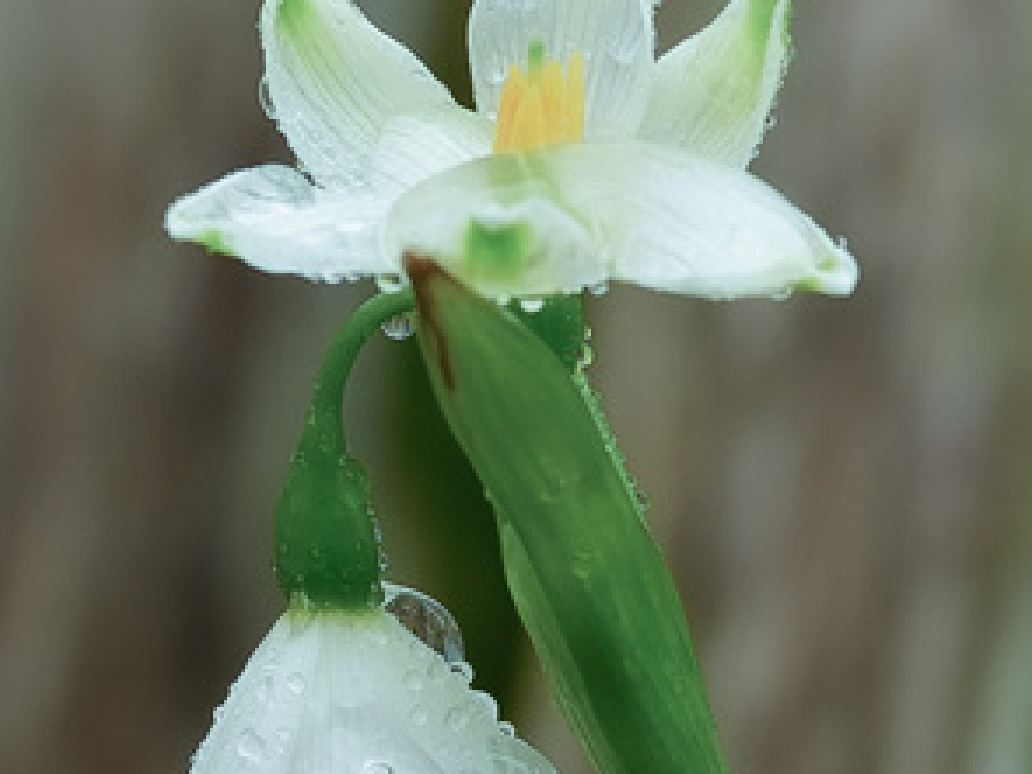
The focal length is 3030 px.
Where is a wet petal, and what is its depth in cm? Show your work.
Location: (687, 222)
Endpoints: (407, 197), (855, 271)
Apparent size = √((855 - 407)² + (271 - 197)²) = 454 px
Actual size ≈ 1.7 cm
Depth = focal length · actual size / apparent size = 3030 · 1.7 / 454 = 11.3 cm
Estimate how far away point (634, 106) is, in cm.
12.2
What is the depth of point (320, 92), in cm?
12.3
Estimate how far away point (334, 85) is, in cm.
12.3
